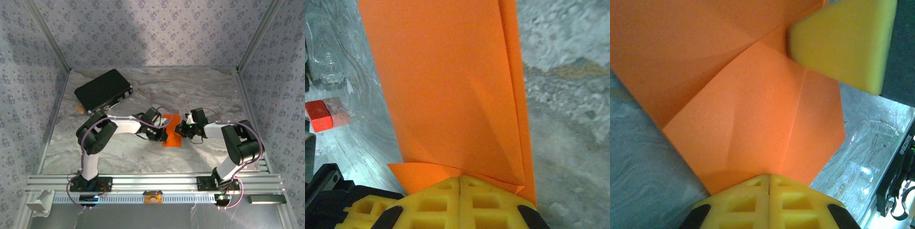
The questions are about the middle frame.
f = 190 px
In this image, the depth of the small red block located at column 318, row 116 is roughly 32.8 centimetres.
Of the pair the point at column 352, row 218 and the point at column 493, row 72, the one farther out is the point at column 352, row 218.
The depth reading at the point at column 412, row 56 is 9.8 centimetres.
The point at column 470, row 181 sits 8.3 centimetres from the camera.
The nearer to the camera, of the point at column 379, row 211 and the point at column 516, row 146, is the point at column 516, row 146.
